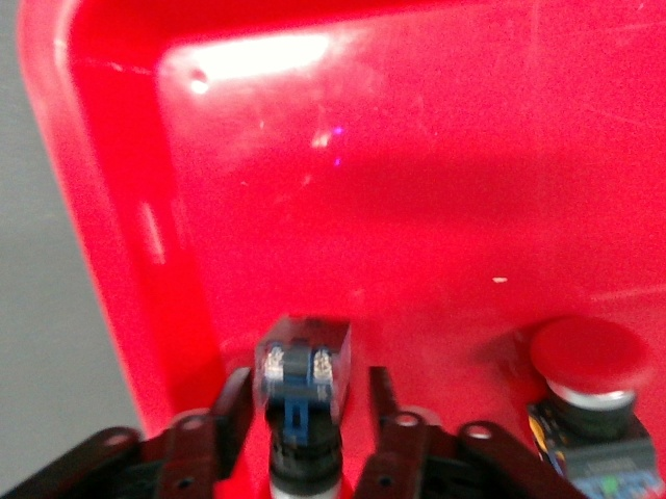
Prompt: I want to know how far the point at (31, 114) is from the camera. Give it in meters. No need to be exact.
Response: 0.14 m.

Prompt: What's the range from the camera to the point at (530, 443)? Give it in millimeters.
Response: 186 mm.

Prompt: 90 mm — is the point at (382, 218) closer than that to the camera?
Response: No.

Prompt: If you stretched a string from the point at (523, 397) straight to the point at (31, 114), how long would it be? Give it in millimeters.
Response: 227 mm.

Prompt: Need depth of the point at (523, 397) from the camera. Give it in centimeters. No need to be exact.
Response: 18 cm.

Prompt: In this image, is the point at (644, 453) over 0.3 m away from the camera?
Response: No.

